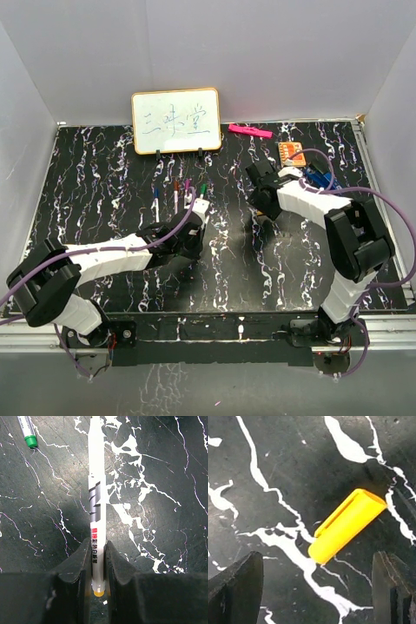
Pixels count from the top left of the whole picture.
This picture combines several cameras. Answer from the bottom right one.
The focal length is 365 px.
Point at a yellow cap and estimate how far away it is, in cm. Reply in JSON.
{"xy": [348, 525], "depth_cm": 15.8}
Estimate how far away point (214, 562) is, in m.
0.191
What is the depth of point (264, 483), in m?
0.170
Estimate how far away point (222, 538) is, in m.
0.185
